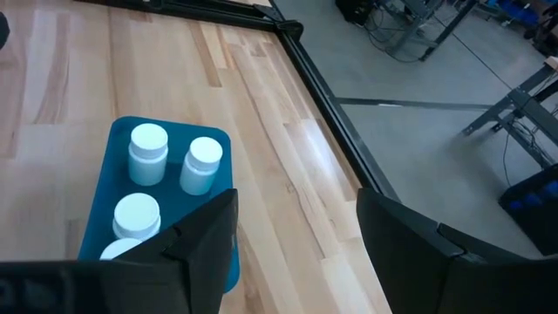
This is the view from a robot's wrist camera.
Ignoring left-right and up-down, how far ahead of the fingers along the gripper's axis is the round white cap @ [150, 138]? Round it. -> 0.18 m
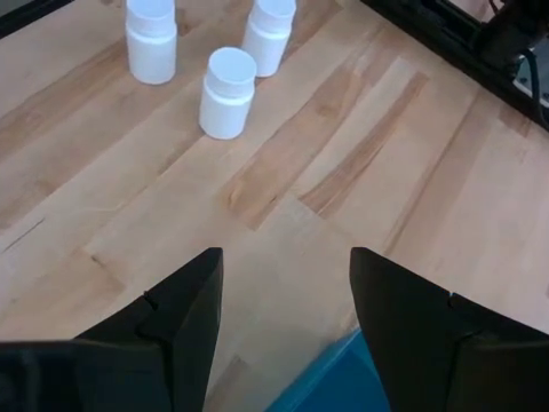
Ignoring left-right and up-down, how far ahead of the fingers along the gripper's axis is the round white cap @ [232, 66]? Round it. -> 0.19 m
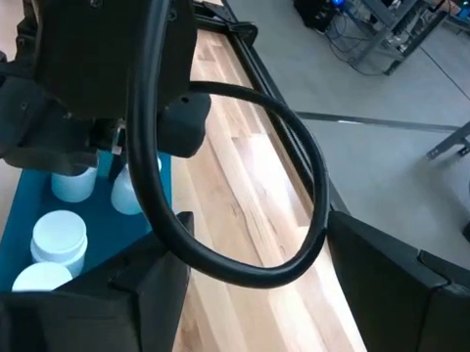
Ignoring left-right and up-down, how far ahead of the fingers along the gripper's axis is the bottle @ [125, 203]? Round it. -> 0.20 m
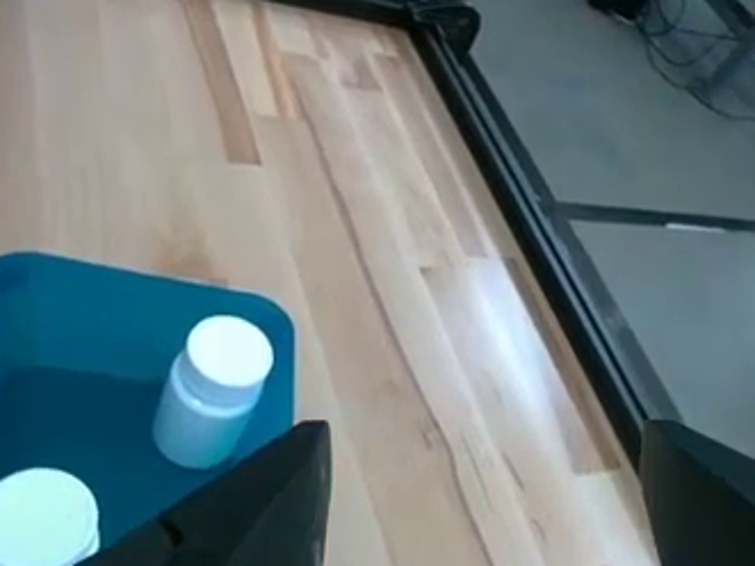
Ignoring left-right and up-down, how far ahead of the fingers along the gripper's axis is the bottle @ [222, 364]? Round it. -> 0.18 m
